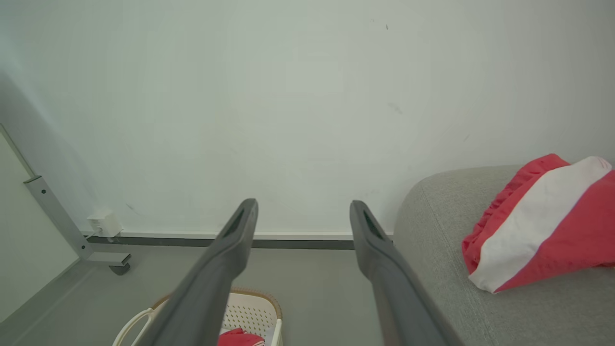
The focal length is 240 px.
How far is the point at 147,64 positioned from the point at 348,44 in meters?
0.493

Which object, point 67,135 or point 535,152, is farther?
point 67,135

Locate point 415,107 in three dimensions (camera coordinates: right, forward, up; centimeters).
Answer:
(24.6, 51.5, 18.9)

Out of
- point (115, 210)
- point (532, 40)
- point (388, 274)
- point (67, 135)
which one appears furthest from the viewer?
point (115, 210)

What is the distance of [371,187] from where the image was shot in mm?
637

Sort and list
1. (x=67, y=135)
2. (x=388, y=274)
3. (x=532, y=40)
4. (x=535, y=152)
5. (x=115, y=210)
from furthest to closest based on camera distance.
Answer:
(x=115, y=210)
(x=67, y=135)
(x=535, y=152)
(x=532, y=40)
(x=388, y=274)

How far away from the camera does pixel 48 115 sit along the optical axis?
0.705 metres

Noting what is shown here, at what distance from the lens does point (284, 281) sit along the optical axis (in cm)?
69.7

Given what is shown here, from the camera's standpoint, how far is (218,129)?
2.064ft

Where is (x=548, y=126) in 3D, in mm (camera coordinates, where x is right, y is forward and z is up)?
(531, 480, 144)

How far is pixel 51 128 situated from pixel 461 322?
1162 millimetres

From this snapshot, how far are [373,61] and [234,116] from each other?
356mm

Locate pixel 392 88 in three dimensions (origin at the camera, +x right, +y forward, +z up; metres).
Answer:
(0.190, 0.505, 0.226)

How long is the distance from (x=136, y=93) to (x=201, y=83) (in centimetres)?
20.1

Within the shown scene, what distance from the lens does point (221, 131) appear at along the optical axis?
2.070 ft

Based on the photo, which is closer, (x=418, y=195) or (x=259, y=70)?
(x=418, y=195)

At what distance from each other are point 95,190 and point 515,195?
1143 mm

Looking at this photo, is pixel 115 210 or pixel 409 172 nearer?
pixel 409 172

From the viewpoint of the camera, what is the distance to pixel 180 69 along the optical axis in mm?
566

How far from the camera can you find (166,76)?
0.580 meters

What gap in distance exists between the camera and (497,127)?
1.650 ft

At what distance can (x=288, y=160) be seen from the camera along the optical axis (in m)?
0.640

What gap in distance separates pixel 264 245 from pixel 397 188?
476 mm
